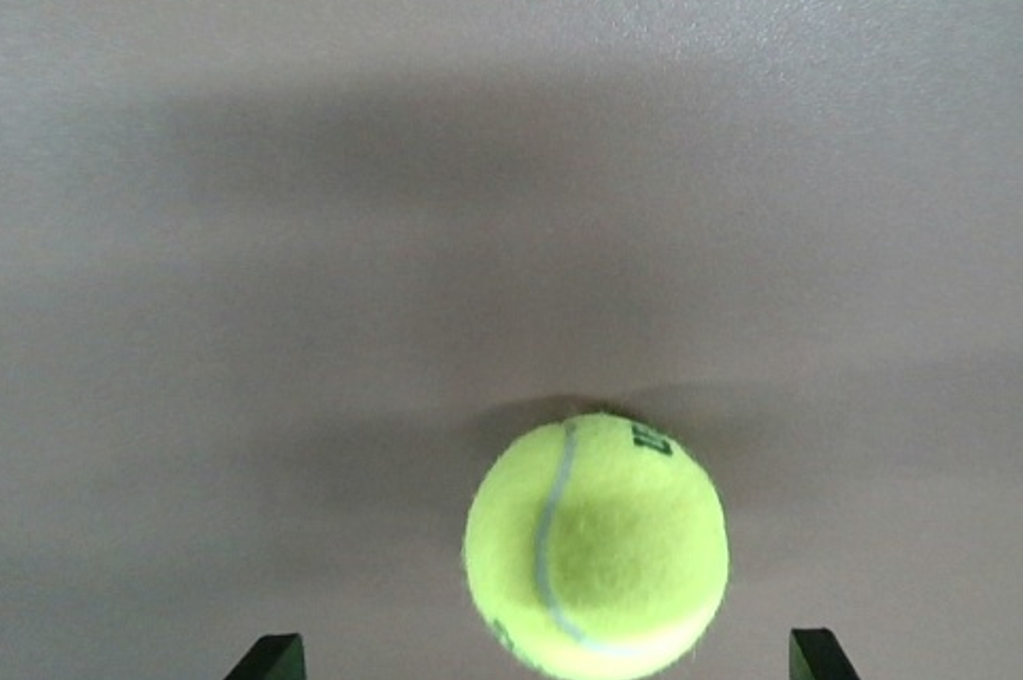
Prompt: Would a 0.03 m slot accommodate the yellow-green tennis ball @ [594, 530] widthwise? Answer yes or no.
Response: No

